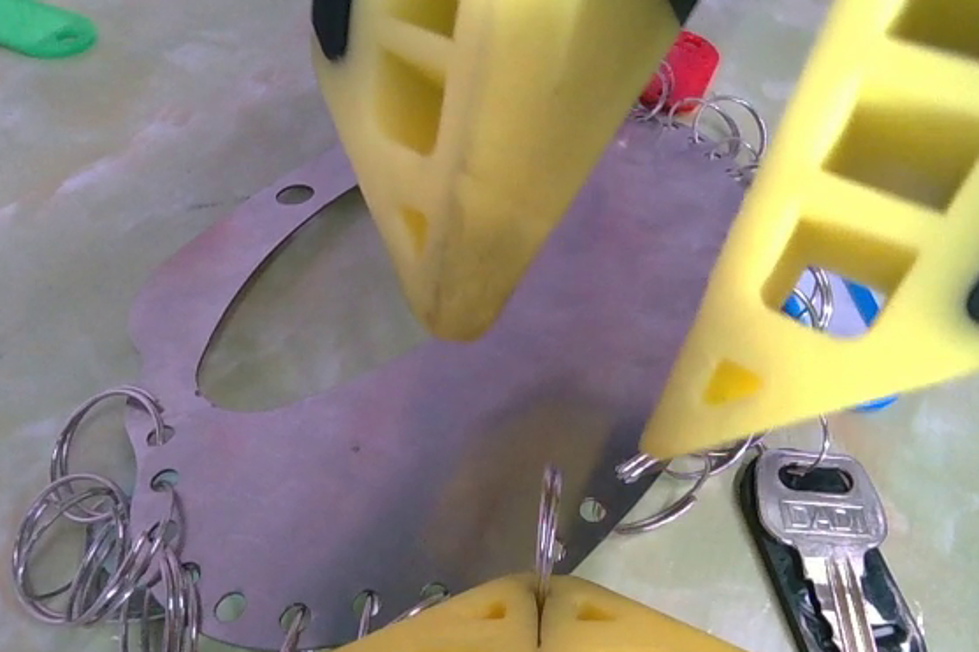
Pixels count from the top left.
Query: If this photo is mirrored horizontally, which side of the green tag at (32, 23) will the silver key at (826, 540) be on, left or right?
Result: left
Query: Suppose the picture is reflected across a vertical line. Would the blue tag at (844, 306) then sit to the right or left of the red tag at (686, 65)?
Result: left
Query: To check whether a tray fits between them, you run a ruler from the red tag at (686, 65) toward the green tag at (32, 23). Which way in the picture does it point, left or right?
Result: left
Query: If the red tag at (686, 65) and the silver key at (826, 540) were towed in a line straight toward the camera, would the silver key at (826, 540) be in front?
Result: yes
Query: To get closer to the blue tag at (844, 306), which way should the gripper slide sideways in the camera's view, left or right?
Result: right
